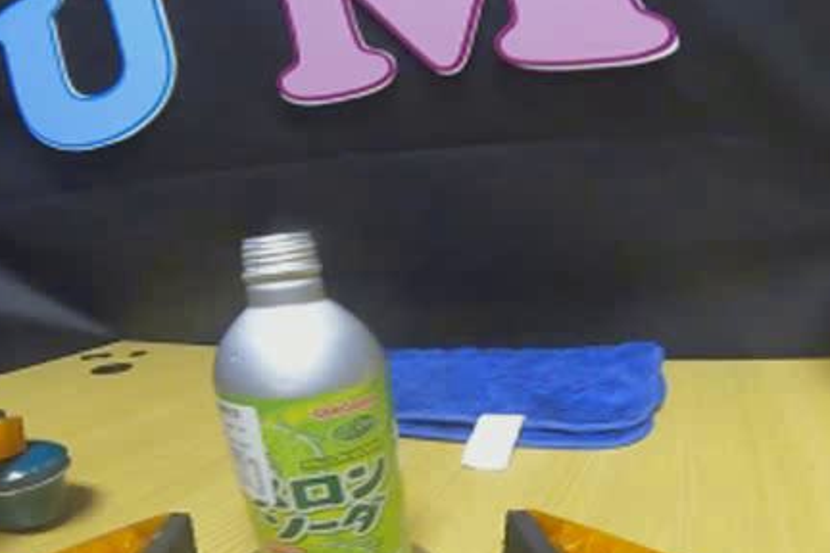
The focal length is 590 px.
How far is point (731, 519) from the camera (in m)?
0.229
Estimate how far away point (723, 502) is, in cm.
24.4
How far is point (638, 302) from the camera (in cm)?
46.9
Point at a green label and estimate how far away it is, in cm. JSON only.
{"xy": [316, 442], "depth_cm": 19.1}
